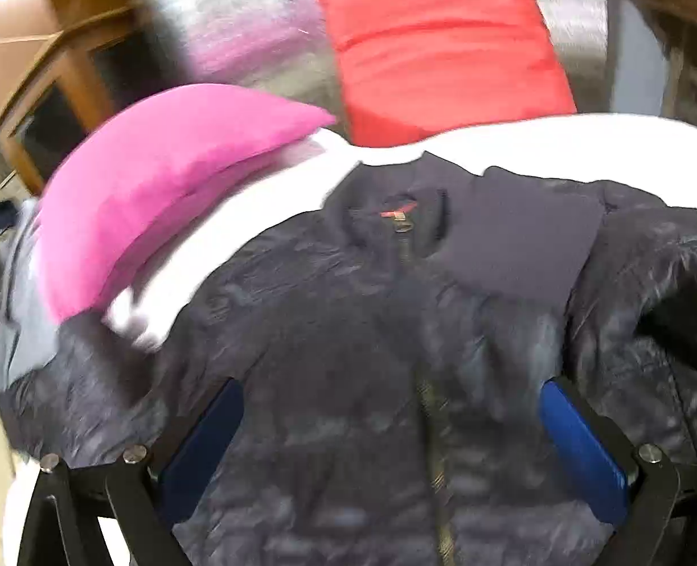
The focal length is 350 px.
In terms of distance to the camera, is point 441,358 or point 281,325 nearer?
point 441,358

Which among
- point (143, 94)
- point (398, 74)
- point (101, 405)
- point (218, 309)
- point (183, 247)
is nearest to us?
point (101, 405)

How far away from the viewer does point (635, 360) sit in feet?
0.515

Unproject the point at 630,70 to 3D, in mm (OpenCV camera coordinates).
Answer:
(648, -512, 496)

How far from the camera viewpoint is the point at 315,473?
0.636 ft

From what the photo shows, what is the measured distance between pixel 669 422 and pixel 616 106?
827mm

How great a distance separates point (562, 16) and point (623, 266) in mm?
614

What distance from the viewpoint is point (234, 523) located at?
0.607ft

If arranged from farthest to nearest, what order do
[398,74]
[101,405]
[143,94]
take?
[143,94] > [398,74] > [101,405]

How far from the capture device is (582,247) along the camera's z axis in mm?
223

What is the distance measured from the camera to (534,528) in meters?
0.128

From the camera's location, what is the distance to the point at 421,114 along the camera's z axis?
0.462 meters

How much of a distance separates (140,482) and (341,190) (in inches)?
13.16

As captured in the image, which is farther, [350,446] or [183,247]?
[183,247]

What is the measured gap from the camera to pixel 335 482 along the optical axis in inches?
7.32

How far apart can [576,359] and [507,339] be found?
1.97 inches

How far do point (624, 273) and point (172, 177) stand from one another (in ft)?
1.275

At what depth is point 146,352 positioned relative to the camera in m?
0.309

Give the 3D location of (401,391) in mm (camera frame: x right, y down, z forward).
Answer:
(32, 69, 211)

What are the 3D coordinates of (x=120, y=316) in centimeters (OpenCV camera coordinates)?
(-31.3, 4.5, 39.9)

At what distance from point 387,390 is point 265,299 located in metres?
0.144

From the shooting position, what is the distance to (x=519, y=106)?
42.8 centimetres

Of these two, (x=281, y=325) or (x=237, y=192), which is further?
(x=237, y=192)
